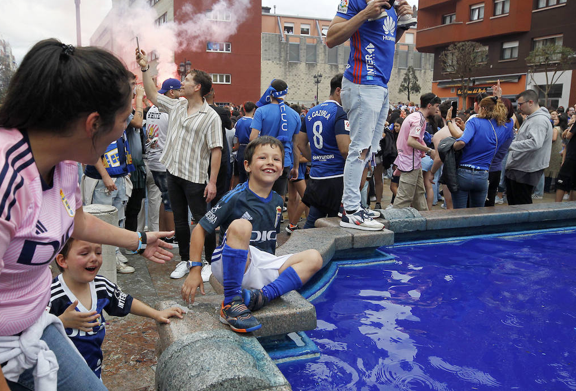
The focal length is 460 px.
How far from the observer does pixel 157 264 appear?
17.1ft

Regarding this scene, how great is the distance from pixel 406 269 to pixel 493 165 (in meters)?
3.88

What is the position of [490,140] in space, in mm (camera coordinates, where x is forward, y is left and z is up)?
(6846, -2860, 786)

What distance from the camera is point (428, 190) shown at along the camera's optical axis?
29.6 ft

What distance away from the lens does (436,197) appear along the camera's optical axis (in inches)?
409

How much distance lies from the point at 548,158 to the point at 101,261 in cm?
733

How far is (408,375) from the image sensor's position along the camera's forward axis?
2.93m

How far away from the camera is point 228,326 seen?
274 centimetres

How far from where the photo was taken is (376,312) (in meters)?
3.84

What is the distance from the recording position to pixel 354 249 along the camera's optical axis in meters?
5.06

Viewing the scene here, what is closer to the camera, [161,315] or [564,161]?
[161,315]

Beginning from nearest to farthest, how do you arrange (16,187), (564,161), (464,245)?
(16,187) → (464,245) → (564,161)

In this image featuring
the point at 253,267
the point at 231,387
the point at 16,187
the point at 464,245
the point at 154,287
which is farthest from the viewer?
the point at 464,245

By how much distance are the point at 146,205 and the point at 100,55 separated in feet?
17.4

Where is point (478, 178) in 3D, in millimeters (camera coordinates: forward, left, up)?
(6985, -2750, 246)

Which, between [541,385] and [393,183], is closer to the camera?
[541,385]

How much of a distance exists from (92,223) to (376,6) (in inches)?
142

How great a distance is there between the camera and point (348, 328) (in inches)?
139

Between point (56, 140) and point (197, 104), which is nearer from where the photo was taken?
point (56, 140)

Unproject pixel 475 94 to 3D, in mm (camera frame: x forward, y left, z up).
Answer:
(32993, -12788, 6888)

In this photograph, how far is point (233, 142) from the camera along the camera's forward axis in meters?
7.92

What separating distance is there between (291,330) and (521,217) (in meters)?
4.75

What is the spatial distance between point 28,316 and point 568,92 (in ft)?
109
